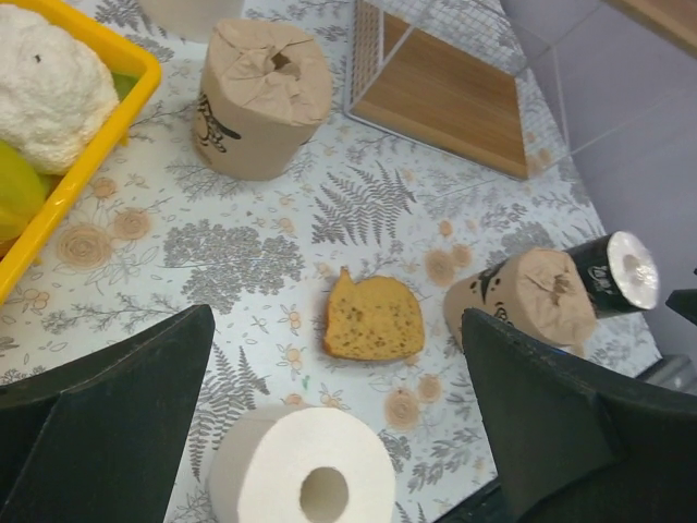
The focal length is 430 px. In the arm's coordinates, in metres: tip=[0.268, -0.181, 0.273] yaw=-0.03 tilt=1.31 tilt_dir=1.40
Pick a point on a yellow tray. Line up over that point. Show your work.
Yellow tray: pixel (122, 55)
Where the gripper would land: (199, 389)
Error right in the picture ≈ -0.108 m
Error up in the picture ≈ 0.252 m
Picture right, in the arm's axes = (cos(yaw), sin(yaw)) = (cos(-0.03), sin(-0.03)) = (1.000, -0.030)
Picture up, in the arm's axes = (-sin(yaw), cos(yaw)) = (0.030, 1.000)
Move = error right × picture right + error up × picture up = -0.108 × (1.000, -0.030) + 0.252 × (0.030, 1.000) = (-0.100, 0.255) m
Target = tip + move = (0.268, -0.181) + (-0.100, 0.255) = (0.168, 0.074) m
Distance to move = √((-0.100)² + 0.255²) = 0.274 m
Already lined up (within 0.02 m)? 0.274 ≥ 0.02, so no
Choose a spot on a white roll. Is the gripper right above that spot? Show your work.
White roll: pixel (291, 463)
Where the gripper would land: (199, 389)
Error right in the picture ≈ 0.046 m
Error up in the picture ≈ -0.054 m
Picture right, in the arm's axes = (cos(yaw), sin(yaw)) = (cos(-0.03), sin(-0.03)) = (1.000, -0.030)
Picture up, in the arm's axes = (-sin(yaw), cos(yaw)) = (0.030, 1.000)
Move = error right × picture right + error up × picture up = 0.046 × (1.000, -0.030) + (-0.054) × (0.030, 1.000) = (0.044, -0.055) m
Target = tip + move = (0.268, -0.181) + (0.044, -0.055) = (0.312, -0.236) m
Distance to move = √(0.044² + (-0.055)²) = 0.070 m
Lined up (within 0.02 m)? 0.070 ≥ 0.02, so no
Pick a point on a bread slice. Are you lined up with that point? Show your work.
Bread slice: pixel (374, 315)
Where the gripper would land: (199, 389)
Error right in the picture ≈ 0.152 m
Error up in the picture ≈ 0.076 m
Picture right, in the arm's axes = (cos(yaw), sin(yaw)) = (cos(-0.03), sin(-0.03)) = (1.000, -0.030)
Picture up, in the arm's axes = (-sin(yaw), cos(yaw)) = (0.030, 1.000)
Move = error right × picture right + error up × picture up = 0.152 × (1.000, -0.030) + 0.076 × (0.030, 1.000) = (0.154, 0.071) m
Target = tip + move = (0.268, -0.181) + (0.154, 0.071) = (0.422, -0.110) m
Distance to move = √(0.154² + 0.071²) = 0.170 m
Lined up (within 0.02 m)? 0.170 ≥ 0.02, so no
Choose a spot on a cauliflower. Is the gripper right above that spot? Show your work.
Cauliflower: pixel (59, 97)
Where the gripper would land: (199, 389)
Error right in the picture ≈ -0.133 m
Error up in the picture ≈ 0.177 m
Picture right, in the arm's axes = (cos(yaw), sin(yaw)) = (cos(-0.03), sin(-0.03)) = (1.000, -0.030)
Picture up, in the arm's axes = (-sin(yaw), cos(yaw)) = (0.030, 1.000)
Move = error right × picture right + error up × picture up = -0.133 × (1.000, -0.030) + 0.177 × (0.030, 1.000) = (-0.128, 0.181) m
Target = tip + move = (0.268, -0.181) + (-0.128, 0.181) = (0.140, 0.000) m
Distance to move = √((-0.128)² + 0.181²) = 0.222 m
Lined up (within 0.02 m)? 0.222 ≥ 0.02, so no
